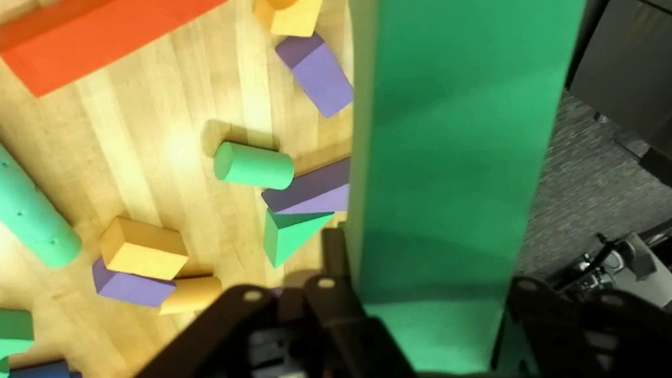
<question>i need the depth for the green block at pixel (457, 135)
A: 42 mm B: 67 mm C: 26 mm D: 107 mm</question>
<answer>D</answer>
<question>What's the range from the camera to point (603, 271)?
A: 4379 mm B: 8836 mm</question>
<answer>A</answer>
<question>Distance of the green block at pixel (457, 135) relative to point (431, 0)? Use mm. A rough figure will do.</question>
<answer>29 mm</answer>
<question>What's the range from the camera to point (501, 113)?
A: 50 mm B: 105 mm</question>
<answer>B</answer>
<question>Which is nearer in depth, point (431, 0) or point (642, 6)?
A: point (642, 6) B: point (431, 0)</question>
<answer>B</answer>
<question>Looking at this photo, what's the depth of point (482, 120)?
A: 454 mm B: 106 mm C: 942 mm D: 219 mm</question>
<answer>B</answer>
